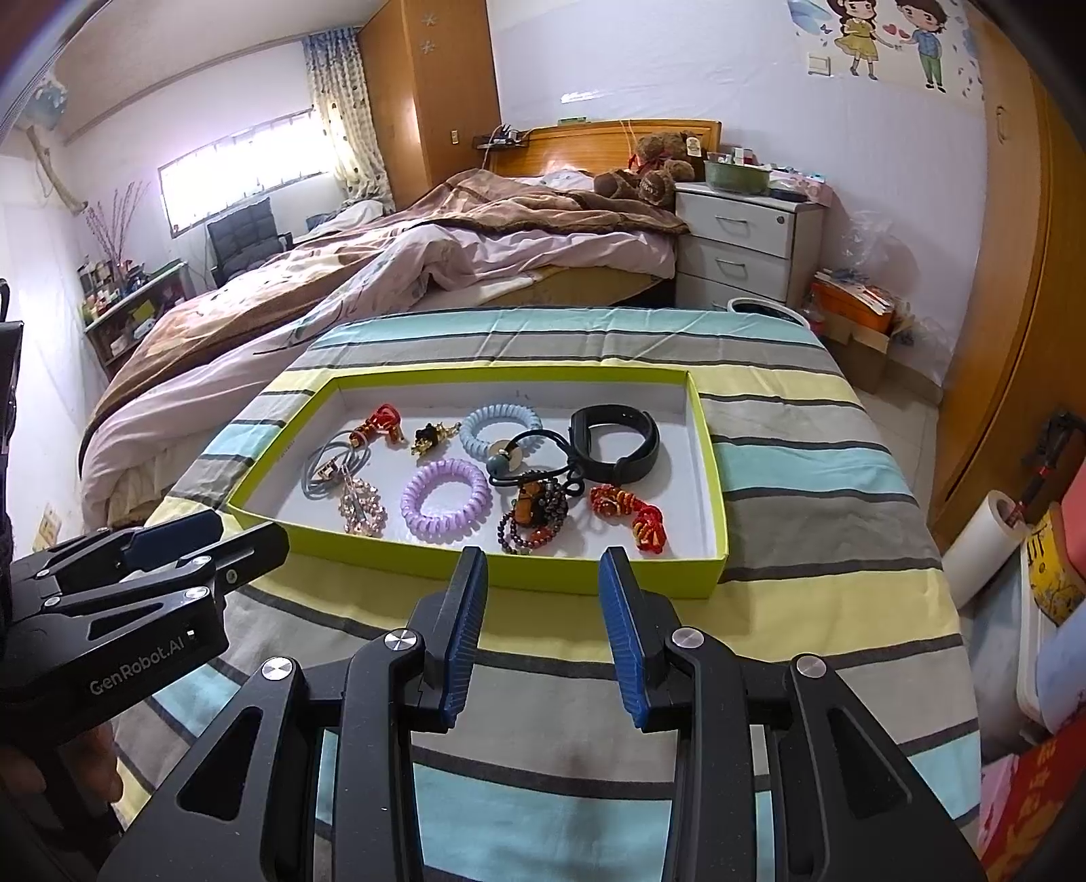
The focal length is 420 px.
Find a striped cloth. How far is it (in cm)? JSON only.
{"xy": [544, 782], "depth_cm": 12.2}
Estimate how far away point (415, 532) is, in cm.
22.1
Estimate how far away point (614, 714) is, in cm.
14.1
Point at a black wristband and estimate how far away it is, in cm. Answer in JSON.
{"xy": [620, 473], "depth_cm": 22.1}
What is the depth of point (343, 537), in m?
0.186
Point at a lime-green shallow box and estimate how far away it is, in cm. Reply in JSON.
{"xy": [684, 482], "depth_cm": 23.0}
